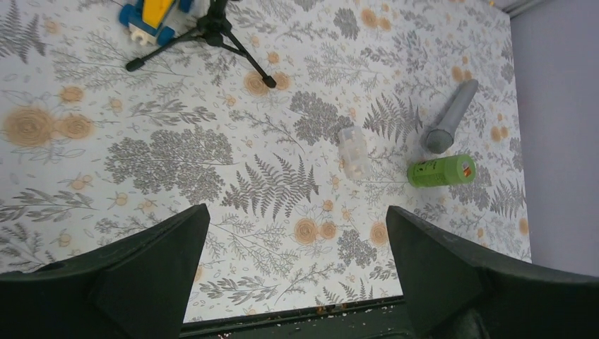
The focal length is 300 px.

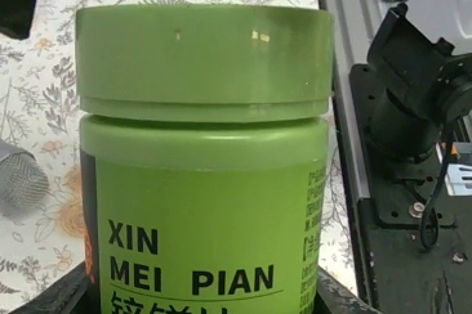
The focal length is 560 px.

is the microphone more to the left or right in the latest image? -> Left
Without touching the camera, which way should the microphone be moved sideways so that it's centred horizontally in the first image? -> Left
